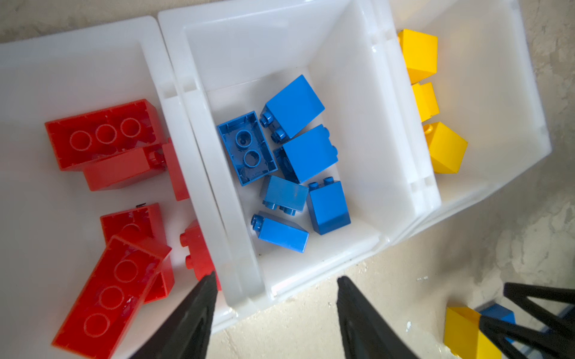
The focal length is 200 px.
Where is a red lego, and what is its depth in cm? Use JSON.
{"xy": [94, 327], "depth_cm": 11.8}
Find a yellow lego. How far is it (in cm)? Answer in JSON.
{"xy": [446, 144], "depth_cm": 18.8}
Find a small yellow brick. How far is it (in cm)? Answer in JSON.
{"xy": [418, 44], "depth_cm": 18.4}
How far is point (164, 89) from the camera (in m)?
0.099
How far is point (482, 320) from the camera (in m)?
0.183
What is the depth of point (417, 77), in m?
0.196
